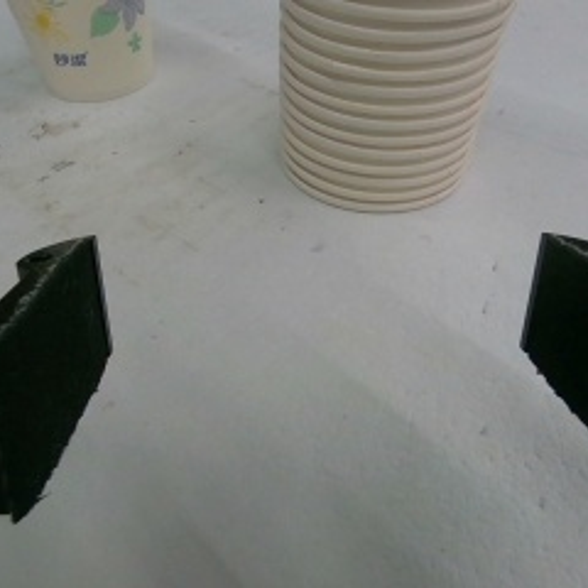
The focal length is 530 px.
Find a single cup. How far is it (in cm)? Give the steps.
Position in the image: (86, 40)
Edges: (30, 51), (150, 51)
Apparent size = 150 - 30 = 120 px
Real size ≈ 5.2 cm
Depth = focal length · real size / apparent size = 530 · 5.2 / 120 = 23.0 cm
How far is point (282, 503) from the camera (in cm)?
11.5
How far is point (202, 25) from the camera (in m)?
0.303
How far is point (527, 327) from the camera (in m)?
0.105
